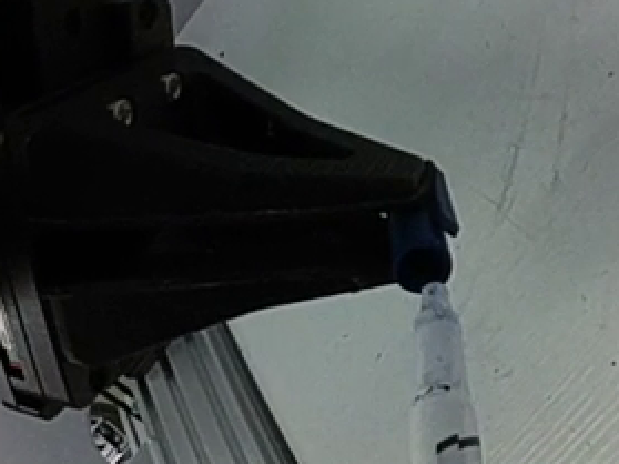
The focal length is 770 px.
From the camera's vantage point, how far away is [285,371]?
0.45m

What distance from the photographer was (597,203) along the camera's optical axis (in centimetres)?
33.4

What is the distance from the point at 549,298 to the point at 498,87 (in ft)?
0.39

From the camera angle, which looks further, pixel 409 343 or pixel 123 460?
pixel 123 460

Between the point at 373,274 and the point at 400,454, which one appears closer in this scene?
the point at 373,274

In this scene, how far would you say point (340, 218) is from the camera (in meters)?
0.15

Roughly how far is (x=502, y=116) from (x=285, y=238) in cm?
26.3

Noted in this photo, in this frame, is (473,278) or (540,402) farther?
(473,278)

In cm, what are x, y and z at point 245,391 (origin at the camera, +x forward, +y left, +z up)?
(47.1, 4.1, -9.9)

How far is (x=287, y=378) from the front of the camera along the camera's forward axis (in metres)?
0.45

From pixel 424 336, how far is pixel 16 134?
0.283ft

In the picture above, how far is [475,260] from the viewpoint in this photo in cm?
37.5

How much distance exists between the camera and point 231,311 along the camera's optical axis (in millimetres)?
157

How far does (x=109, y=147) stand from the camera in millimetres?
143

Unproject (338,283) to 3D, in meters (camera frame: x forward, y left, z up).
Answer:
(0.151, -0.006, -0.010)

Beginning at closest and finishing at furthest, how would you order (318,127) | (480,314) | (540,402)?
(318,127) → (540,402) → (480,314)

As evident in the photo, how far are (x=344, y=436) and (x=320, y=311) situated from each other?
75 mm

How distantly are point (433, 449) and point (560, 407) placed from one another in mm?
247

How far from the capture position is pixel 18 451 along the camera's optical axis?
2.176 feet

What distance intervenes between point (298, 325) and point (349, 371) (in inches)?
1.99

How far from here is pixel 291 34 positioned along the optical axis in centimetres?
53.3

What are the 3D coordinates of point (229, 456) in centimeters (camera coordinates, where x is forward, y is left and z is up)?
(45.2, 5.1, -13.5)

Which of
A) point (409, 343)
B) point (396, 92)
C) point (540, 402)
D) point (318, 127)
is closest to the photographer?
point (318, 127)
